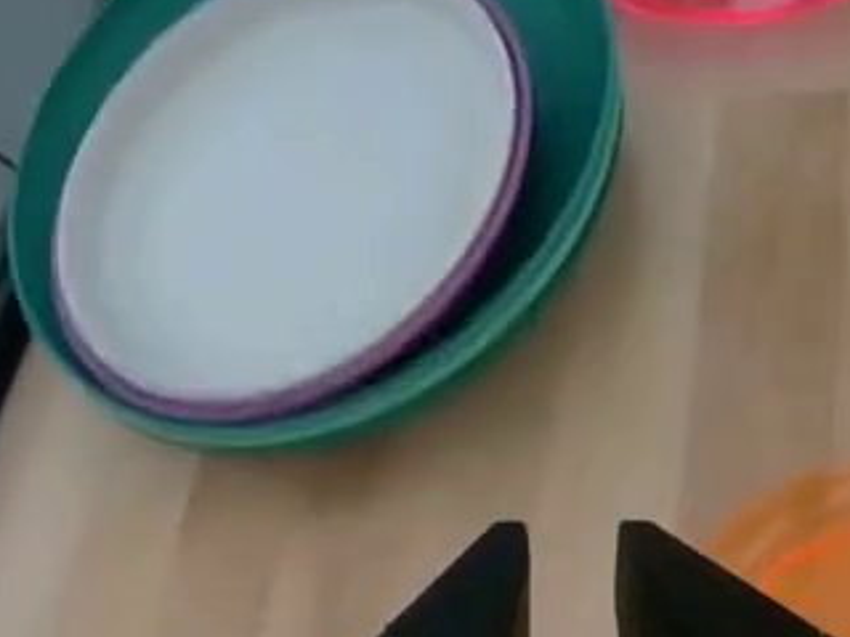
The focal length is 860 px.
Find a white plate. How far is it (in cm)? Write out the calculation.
Location: (293, 176)
Edges: (87, 347), (493, 22)
Apparent size = √((493 - 87)² + (347 - 22)²) = 520 px
True size ≈ 18.5 cm
Depth = focal length × true size / apparent size = 860 × 18.5 / 520 = 30.6 cm
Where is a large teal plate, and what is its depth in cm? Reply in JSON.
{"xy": [535, 242], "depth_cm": 28.9}
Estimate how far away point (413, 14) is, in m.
0.324
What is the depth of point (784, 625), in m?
0.076
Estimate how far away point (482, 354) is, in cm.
28.1
